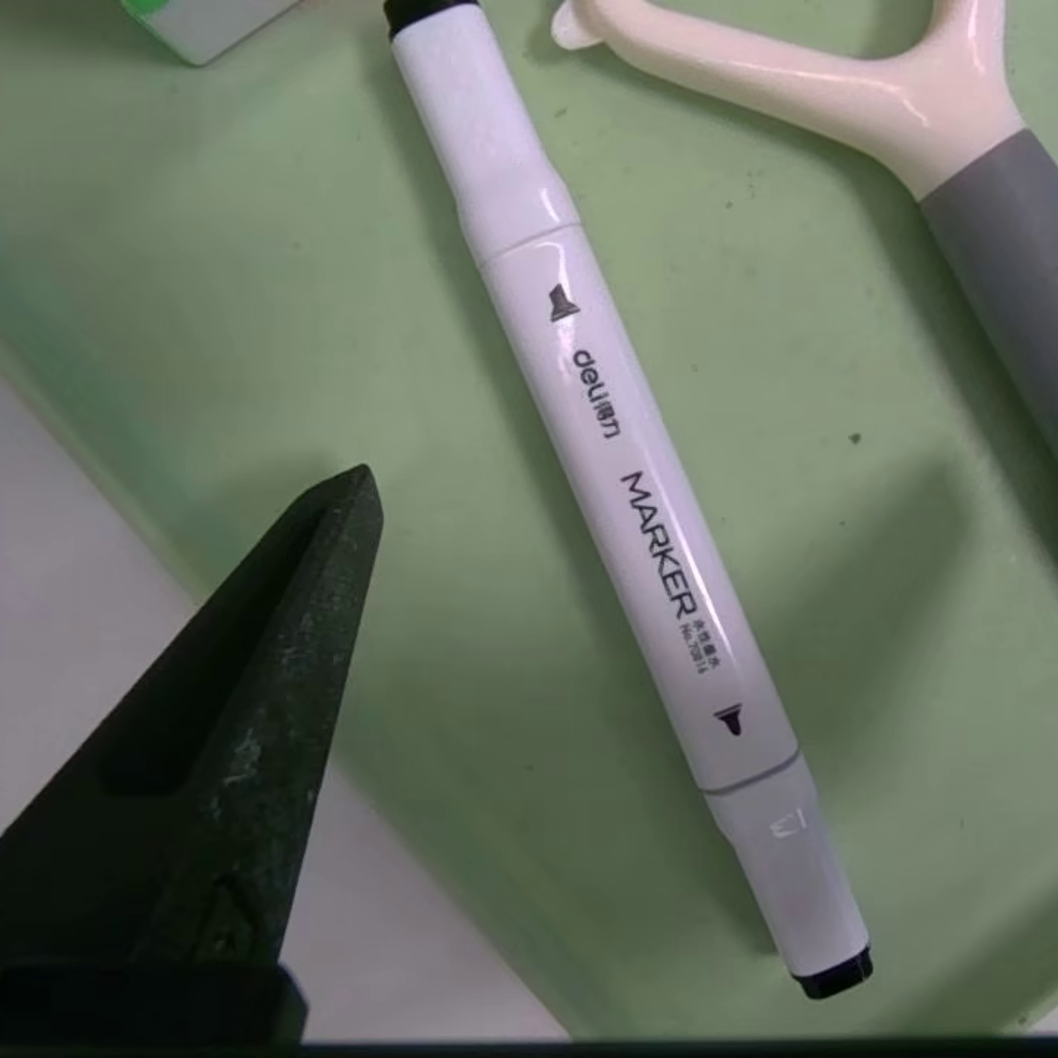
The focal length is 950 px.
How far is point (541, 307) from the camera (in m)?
0.131
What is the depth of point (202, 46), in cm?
13.3
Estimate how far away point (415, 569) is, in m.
0.147
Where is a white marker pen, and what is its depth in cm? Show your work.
Pixel: (522, 229)
Edges: (581, 509), (681, 468)
Apparent span = √((681 − 581)² + (509 − 468)²) = 108 px
Physical span ≈ 1.5 cm
Depth = focal length × physical span / apparent span = 950 × 1.5 / 108 = 13.2 cm
